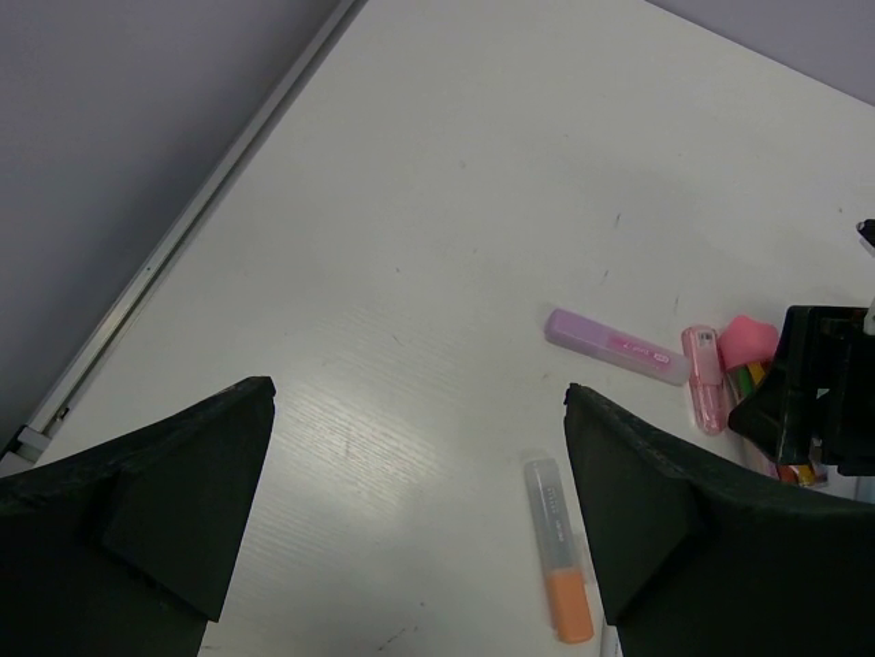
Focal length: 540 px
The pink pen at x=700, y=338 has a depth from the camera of 42 centimetres.
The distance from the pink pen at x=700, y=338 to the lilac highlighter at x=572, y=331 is 11 centimetres.
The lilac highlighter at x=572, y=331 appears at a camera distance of 41 centimetres.
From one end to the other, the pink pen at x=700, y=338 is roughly 8 centimetres.
